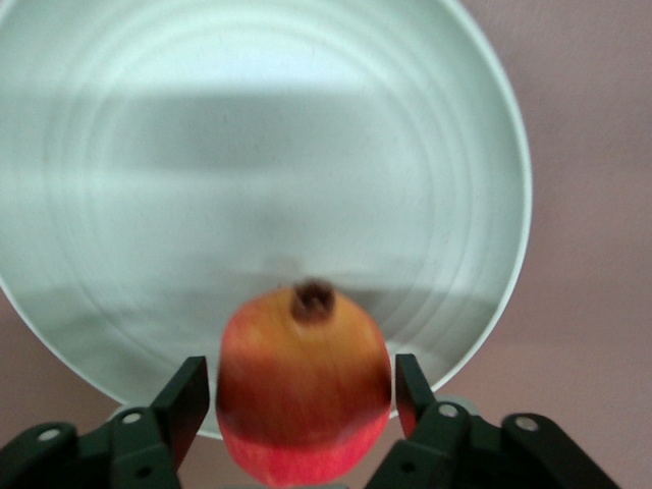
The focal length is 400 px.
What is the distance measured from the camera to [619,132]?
0.544 ft

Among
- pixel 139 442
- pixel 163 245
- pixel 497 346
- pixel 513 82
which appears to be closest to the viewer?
pixel 139 442

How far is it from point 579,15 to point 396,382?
15.9 cm

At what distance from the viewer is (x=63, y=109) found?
6.28 inches

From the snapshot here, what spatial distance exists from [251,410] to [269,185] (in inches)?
3.59

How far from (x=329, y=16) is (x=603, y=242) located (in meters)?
0.158

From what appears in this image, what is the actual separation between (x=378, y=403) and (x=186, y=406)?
6.9 centimetres

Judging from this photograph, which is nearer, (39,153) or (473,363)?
(39,153)

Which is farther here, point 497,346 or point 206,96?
point 497,346

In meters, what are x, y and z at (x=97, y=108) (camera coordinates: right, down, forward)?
(-0.095, -0.057, 0.161)

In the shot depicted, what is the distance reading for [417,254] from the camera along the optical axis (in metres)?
0.179

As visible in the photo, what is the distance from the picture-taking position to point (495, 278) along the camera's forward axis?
17.2 centimetres

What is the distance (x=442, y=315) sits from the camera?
18.4 centimetres

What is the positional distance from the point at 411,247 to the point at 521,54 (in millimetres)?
90

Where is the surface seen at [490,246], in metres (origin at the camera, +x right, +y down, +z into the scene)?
(0.070, 0.000, 0.169)

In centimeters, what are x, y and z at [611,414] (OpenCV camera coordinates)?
(15.6, 9.3, 21.5)

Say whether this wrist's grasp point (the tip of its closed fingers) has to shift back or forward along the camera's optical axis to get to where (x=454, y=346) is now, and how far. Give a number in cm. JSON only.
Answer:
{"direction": "forward", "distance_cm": 2.0}

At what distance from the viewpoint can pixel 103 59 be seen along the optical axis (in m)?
0.154

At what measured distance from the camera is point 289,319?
0.488 feet

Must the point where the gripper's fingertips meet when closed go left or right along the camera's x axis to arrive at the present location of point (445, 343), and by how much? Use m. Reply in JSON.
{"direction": "right", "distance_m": 0.066}

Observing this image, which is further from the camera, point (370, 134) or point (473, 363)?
point (473, 363)

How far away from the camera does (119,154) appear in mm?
168

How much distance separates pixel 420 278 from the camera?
183mm

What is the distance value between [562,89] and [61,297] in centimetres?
24.3

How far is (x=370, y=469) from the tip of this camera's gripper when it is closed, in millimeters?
100

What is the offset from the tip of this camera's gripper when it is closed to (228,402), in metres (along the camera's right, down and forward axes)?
(-0.025, -0.003, -0.021)

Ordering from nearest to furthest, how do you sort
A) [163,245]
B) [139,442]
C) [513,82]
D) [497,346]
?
[139,442] → [513,82] → [163,245] → [497,346]
